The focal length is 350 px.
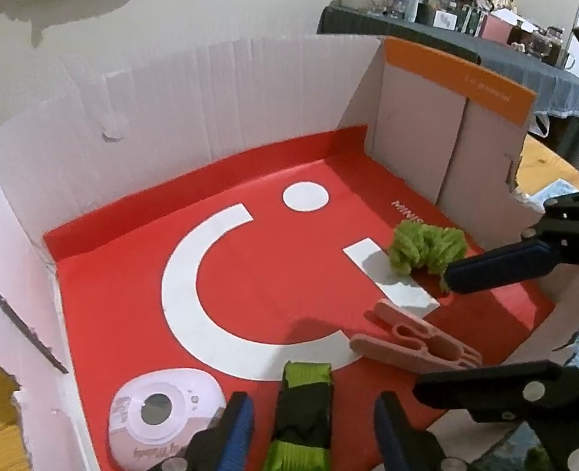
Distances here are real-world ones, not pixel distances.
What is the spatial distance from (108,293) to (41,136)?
0.103 m

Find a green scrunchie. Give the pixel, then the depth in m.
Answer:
(427, 246), 0.180 m

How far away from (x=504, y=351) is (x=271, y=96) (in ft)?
0.695

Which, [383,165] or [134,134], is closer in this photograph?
[134,134]

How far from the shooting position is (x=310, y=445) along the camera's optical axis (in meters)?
0.111

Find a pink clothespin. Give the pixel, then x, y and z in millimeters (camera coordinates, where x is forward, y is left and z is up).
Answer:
(413, 342), at (145, -56, -47)

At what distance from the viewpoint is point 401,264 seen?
18.2cm

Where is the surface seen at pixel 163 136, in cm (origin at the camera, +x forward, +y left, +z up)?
(20.5, 7.9, 6.5)

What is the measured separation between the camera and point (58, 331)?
0.531ft

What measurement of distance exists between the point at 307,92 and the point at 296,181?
0.067m

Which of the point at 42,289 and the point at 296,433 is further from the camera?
the point at 42,289

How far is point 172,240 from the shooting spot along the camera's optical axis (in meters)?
0.216

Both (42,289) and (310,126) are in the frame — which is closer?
(42,289)

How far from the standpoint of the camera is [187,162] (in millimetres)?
224

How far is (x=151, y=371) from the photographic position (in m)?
0.151

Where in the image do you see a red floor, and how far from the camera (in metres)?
(256, 282), 0.192 metres

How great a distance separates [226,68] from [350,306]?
0.163 metres

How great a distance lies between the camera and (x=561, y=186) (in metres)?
0.301

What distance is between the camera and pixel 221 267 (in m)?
0.201

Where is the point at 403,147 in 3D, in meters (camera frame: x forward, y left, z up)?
(0.258, -0.086, 0.072)
